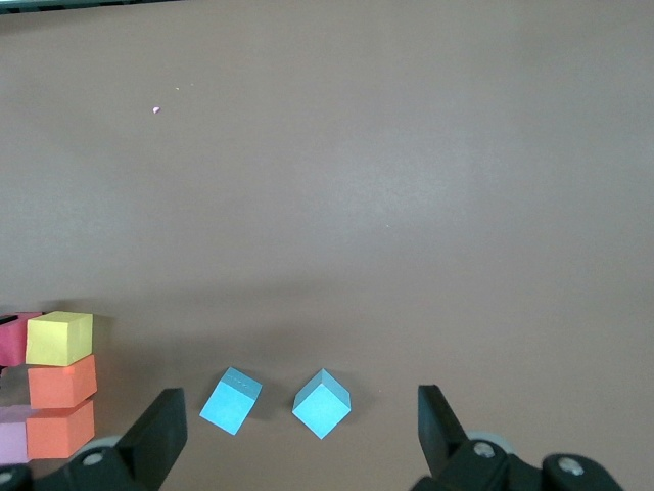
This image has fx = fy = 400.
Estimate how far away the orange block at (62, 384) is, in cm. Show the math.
Physical span ≈ 5.9 cm
Opposite edges: (59, 367), (68, 407)
Apparent span = √((68 - 59)² + (407 - 367)²) = 41 px
Distance from the camera = focal length · physical span / apparent span = 400 · 5.9 / 41 = 57.6 cm
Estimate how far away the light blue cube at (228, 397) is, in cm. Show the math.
Physical span ≈ 5.8 cm
Opposite edges: (215, 390), (250, 411)
Apparent span = √((250 - 215)² + (411 - 390)²) = 41 px
Distance from the camera = focal length · physical span / apparent span = 400 · 5.8 / 41 = 56.6 cm
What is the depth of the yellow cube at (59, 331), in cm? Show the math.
Physical span ≈ 7.7 cm
Opposite edges: (57, 365), (61, 312)
Apparent span = √((61 - 57)² + (365 - 312)²) = 53 px
Distance from the camera = focal length · physical span / apparent span = 400 · 7.7 / 53 = 58.1 cm
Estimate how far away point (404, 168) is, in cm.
60.1
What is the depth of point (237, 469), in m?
0.624
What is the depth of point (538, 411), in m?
0.617
